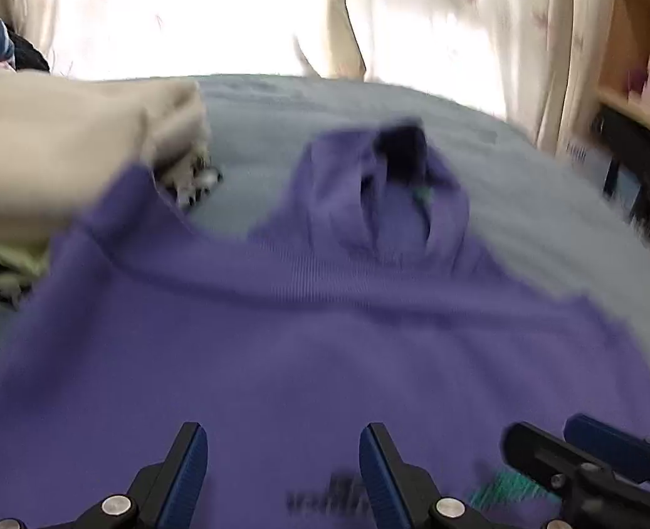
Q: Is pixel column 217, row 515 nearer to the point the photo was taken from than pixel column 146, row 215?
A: yes
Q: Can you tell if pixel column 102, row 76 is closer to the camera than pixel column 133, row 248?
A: no
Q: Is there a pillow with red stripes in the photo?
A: No, there is no red-striped pillow in view.
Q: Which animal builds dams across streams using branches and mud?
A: Beavers build dams from branches and mud.
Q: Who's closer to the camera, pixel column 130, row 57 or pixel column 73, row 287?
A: pixel column 73, row 287
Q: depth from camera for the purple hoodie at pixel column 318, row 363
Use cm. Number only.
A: 18.6
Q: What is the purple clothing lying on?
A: A bed with a grey-blue cover.
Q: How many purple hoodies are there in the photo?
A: There is one purple hoodie.
